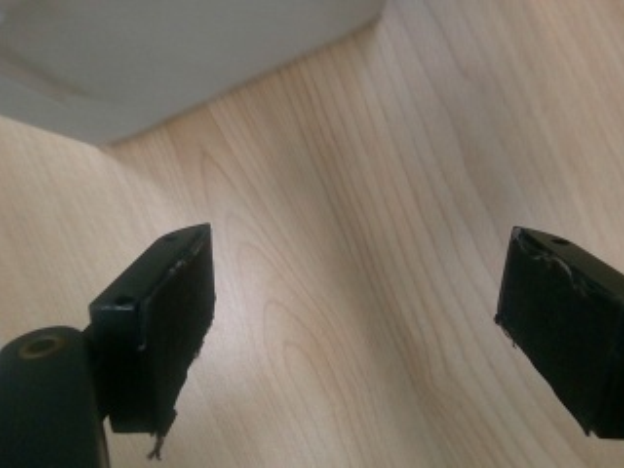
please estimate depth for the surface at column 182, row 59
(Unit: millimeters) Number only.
147

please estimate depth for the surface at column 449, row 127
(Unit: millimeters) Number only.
199

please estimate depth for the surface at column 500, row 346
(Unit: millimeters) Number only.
200

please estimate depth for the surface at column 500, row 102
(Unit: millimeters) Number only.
199

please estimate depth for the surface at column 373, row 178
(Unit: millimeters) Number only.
200

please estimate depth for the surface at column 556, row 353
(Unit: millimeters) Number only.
82

